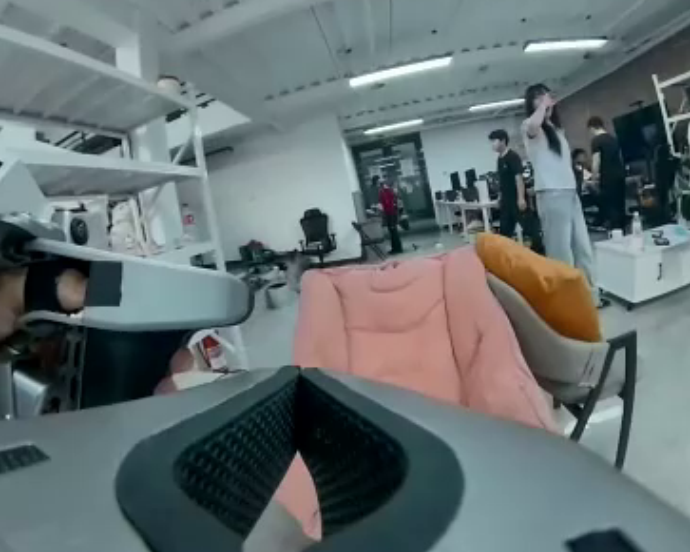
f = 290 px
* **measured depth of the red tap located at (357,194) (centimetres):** no red tap visible
* **the point at (337,223) z-depth (centimetres):** 491
* **the pink chair located at (407,320) depth (centimetres):** 99
* **farther from lens, the point at (303,130) or the point at (346,303):** point at (303,130)
